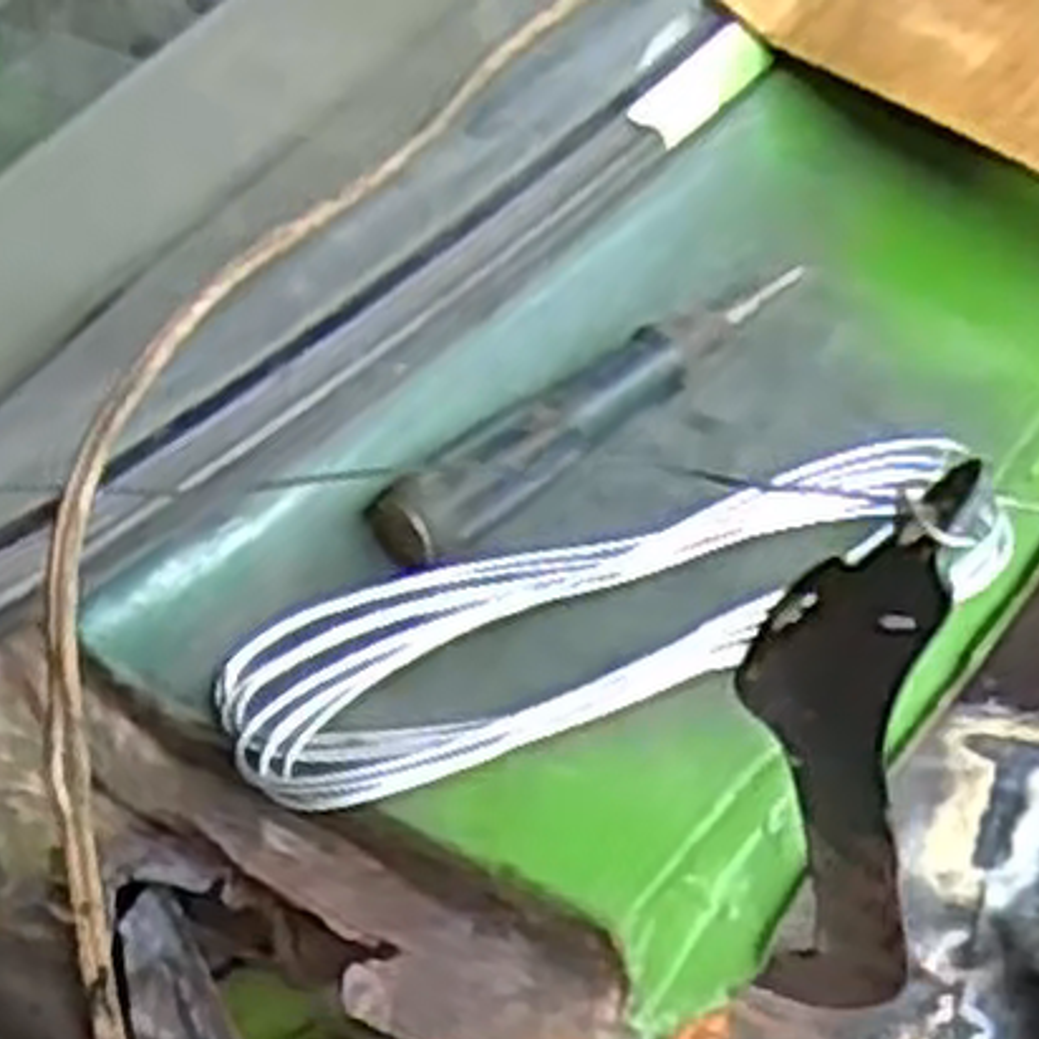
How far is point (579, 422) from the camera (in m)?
0.502
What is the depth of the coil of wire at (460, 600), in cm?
46.2
